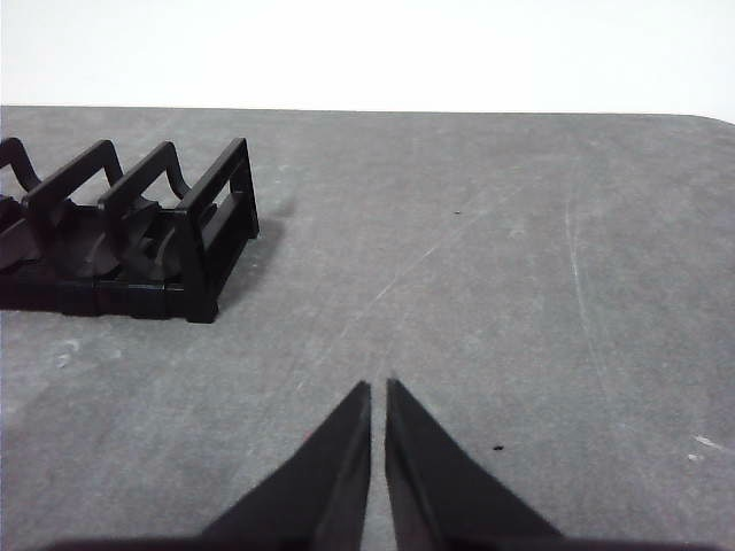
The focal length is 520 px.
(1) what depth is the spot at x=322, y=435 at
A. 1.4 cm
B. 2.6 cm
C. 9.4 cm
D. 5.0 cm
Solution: C.
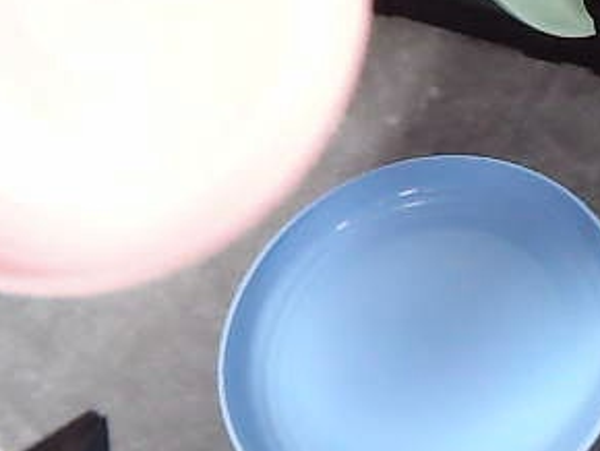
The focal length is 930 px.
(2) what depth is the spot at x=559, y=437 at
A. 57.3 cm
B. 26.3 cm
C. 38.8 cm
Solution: C.
